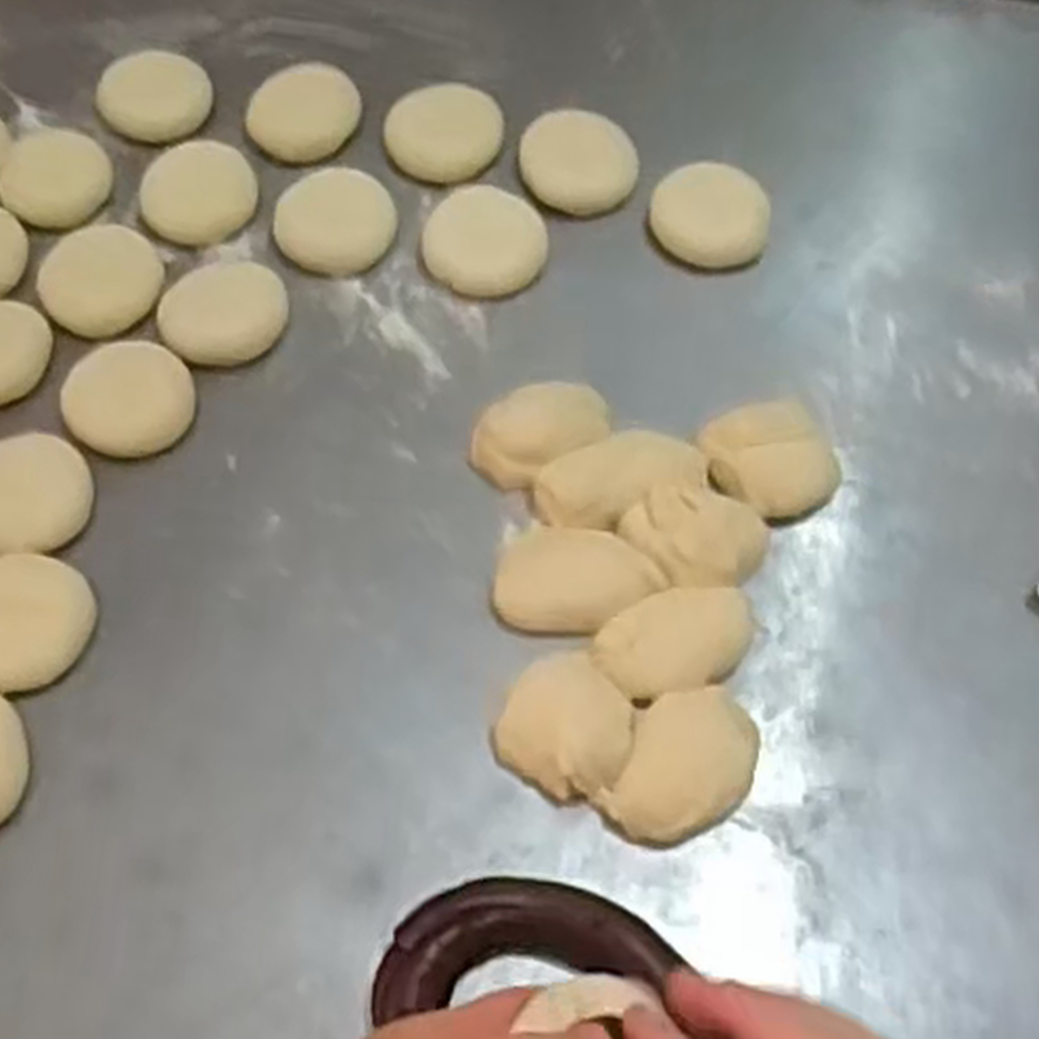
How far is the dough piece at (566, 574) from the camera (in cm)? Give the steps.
Endpoints: (492, 575), (665, 587)
Actual span ≈ 7.9 cm
Apparent span = √((665 − 492)² + (587 − 575)²) = 173 px
Focal length ≈ 1320 px
Depth = focal length × actual span / apparent span = 1320 × 7.9 / 173 = 60.3 cm
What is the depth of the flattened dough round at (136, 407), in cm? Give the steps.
Endpoints: (58, 400), (197, 400)
Actual span ≈ 7.2 cm
Apparent span = 197 − 58 = 139 px
Depth = focal length × actual span / apparent span = 1320 × 7.2 / 139 = 68.4 cm
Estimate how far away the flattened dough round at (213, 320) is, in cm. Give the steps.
Endpoints: (155, 313), (289, 313)
Actual span ≈ 7.2 cm
Apparent span = 289 − 155 = 134 px
Depth = focal length × actual span / apparent span = 1320 × 7.2 / 134 = 70.9 cm
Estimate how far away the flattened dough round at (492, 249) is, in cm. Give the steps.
Endpoints: (420, 242), (549, 242)
Actual span ≈ 7.1 cm
Apparent span = 549 − 420 = 129 px
Depth = focal length × actual span / apparent span = 1320 × 7.1 / 129 = 72.7 cm
